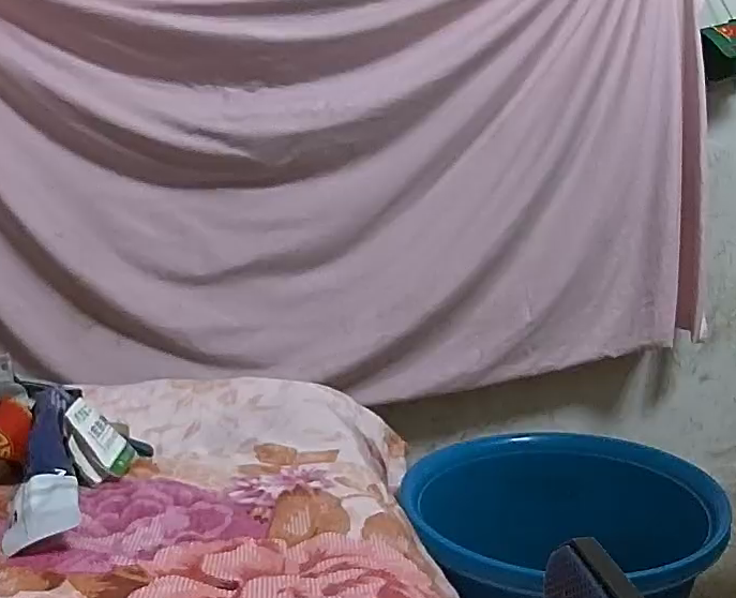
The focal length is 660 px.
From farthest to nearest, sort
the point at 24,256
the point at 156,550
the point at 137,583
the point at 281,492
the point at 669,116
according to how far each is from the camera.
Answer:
the point at 669,116
the point at 24,256
the point at 281,492
the point at 156,550
the point at 137,583

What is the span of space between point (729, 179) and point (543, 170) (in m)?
0.520

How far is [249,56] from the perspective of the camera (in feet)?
3.943

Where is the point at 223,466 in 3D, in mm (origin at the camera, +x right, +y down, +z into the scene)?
(-84, 98, 370)

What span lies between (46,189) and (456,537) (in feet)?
3.390

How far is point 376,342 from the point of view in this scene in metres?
1.259

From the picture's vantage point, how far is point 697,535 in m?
0.449

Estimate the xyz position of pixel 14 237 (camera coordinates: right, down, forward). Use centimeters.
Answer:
(-68.0, -13.1, 114.5)

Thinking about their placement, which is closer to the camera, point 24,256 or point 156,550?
point 156,550

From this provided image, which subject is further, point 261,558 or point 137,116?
point 137,116

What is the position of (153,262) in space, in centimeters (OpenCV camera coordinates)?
(-40.8, -7.4, 121.4)

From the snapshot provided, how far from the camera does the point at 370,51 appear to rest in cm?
123.0

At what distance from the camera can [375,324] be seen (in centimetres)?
126.1

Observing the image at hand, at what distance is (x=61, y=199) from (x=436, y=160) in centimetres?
73.6

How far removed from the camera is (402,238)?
1.274m

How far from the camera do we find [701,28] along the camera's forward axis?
126.5cm

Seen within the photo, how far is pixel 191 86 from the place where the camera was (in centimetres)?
121.0

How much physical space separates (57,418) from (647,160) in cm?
127.9

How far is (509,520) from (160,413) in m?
0.324

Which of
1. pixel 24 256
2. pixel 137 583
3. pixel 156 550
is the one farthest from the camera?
pixel 24 256

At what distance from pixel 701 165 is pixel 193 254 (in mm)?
1072

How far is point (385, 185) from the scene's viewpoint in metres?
1.264
